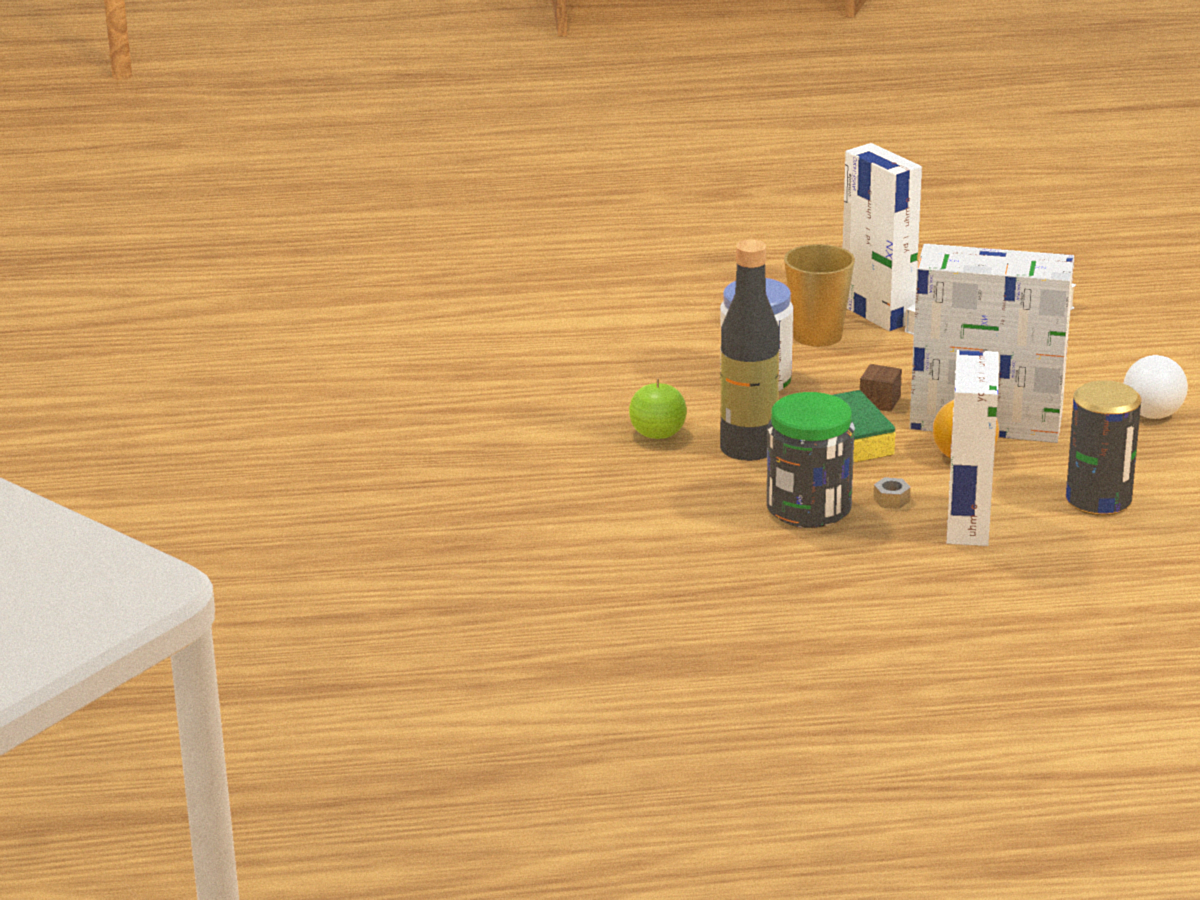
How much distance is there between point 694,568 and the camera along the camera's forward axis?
2.591 meters

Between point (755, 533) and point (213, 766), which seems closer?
point (213, 766)

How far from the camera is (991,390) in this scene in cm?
254.3

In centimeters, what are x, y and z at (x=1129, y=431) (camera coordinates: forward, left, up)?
(262.3, -51.9, 1.8)

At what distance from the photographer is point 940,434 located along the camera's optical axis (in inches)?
108.09

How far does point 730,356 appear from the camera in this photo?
2728 millimetres

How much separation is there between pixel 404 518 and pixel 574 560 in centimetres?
19.2

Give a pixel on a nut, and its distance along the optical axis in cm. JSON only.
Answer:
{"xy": [891, 493], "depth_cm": 267.9}

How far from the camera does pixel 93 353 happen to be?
3.019 metres

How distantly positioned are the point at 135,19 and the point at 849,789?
215.3 cm

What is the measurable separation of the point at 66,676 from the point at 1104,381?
4.409 ft

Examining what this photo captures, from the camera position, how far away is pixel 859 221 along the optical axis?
3.020 meters

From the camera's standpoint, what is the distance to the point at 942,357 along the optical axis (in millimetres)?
2782

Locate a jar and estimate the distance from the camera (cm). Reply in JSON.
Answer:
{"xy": [810, 460], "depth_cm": 261.1}

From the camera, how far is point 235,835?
7.315ft

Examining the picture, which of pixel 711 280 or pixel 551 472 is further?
pixel 711 280

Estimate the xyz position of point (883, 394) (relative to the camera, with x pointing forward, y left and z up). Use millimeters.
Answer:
(2859, -303, 59)

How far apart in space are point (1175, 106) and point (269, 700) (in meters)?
1.765
